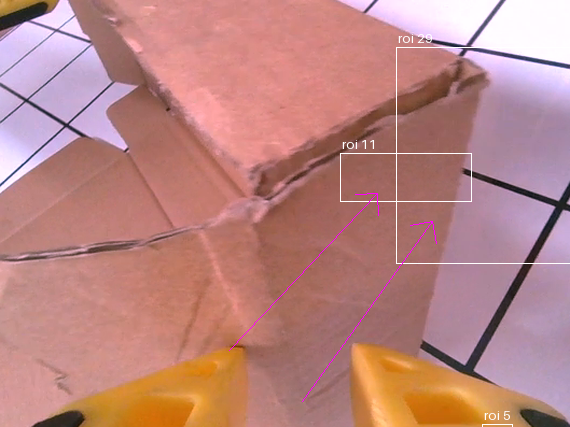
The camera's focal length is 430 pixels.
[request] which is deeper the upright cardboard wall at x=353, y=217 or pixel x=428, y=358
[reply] Pixel x=428, y=358.
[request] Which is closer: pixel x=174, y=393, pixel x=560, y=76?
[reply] Pixel x=174, y=393.
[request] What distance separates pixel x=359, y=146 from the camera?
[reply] Roughly 7.1 centimeters.
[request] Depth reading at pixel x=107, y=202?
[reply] Roughly 32.7 centimeters.
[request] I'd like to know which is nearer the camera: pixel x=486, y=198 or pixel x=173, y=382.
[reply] Pixel x=173, y=382.
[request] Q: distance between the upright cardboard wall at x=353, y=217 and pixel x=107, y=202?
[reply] Roughly 28.8 centimeters.
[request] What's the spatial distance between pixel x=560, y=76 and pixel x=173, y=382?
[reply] Roughly 28.9 centimeters.
